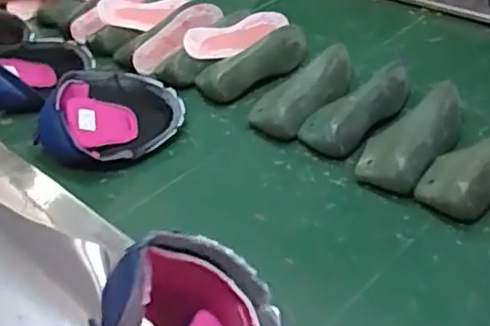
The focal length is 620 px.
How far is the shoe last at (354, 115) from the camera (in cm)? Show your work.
Edges: (313, 150), (406, 69)
Physical size ≈ 18.8 cm
Apparent size = √((406 − 313)² + (150 − 69)²) = 123 px
Distance from the camera = focal length × physical size / apparent size = 620 × 18.8 / 123 = 94.8 cm
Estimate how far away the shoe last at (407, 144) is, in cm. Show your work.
Edges: (454, 84), (360, 182)
Physical size ≈ 19.1 cm
Apparent size = √((454 − 360)² + (182 − 84)²) = 136 px
Distance from the camera = focal length × physical size / apparent size = 620 × 19.1 / 136 = 87.1 cm
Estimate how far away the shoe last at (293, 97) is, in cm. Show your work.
Edges: (254, 128), (346, 48)
Physical size ≈ 19.5 cm
Apparent size = √((346 − 254)² + (128 − 48)²) = 122 px
Distance from the camera = focal length × physical size / apparent size = 620 × 19.5 / 122 = 99.1 cm
